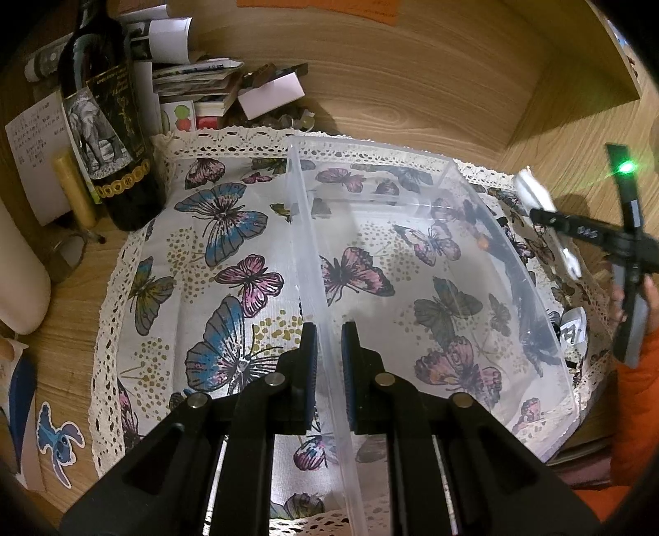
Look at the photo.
Identify the one closer to the camera: point x=397, y=70 or point x=190, y=264. Format: JSON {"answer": "point x=190, y=264"}
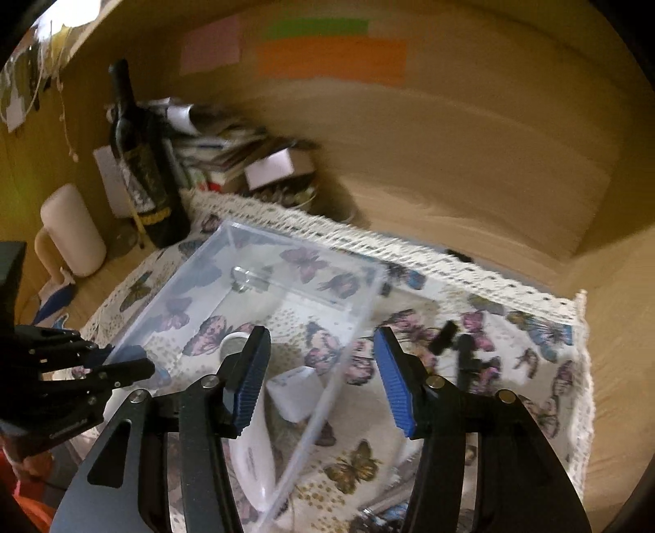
Identify the one closer to the camera: point x=452, y=145 or point x=413, y=435. Format: JSON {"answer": "point x=413, y=435"}
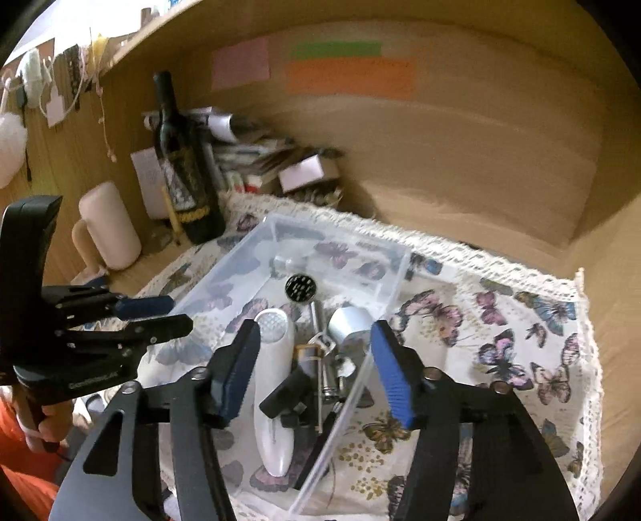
Identify the one closer to the camera: point x=311, y=384 or point x=202, y=385. Format: JSON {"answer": "point x=202, y=385"}
